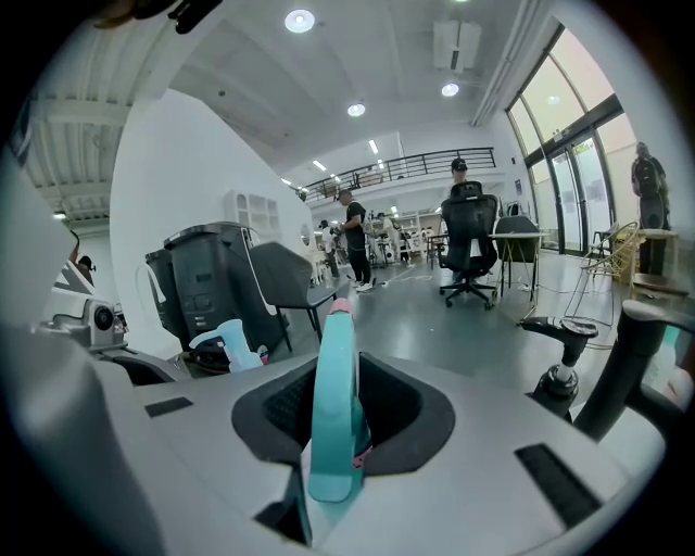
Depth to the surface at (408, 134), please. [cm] 426 centimeters
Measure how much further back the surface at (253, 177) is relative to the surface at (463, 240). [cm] 123 centimeters
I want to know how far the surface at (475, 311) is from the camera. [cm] 125 centimeters
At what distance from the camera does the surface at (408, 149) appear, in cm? 449 centimeters
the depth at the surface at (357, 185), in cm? 548 centimeters
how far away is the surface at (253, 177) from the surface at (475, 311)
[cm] 378 centimeters
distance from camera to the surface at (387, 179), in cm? 513 centimeters
